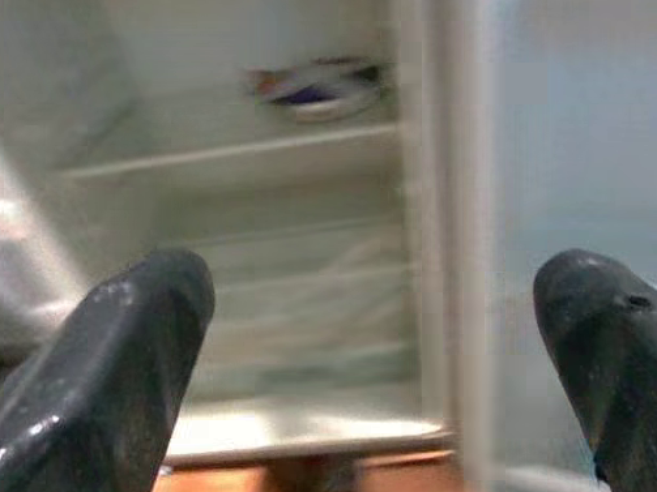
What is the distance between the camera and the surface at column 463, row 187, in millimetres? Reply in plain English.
Roughly 386 millimetres.
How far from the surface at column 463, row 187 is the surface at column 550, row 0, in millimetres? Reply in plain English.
My estimate is 137 millimetres.
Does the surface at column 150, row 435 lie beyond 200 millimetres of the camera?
no
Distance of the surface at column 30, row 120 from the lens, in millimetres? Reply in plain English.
Close to 546 millimetres.
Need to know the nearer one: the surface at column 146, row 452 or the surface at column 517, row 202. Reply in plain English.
The surface at column 146, row 452 sits closer.
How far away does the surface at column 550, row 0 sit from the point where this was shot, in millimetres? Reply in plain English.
Estimated at 288 millimetres.
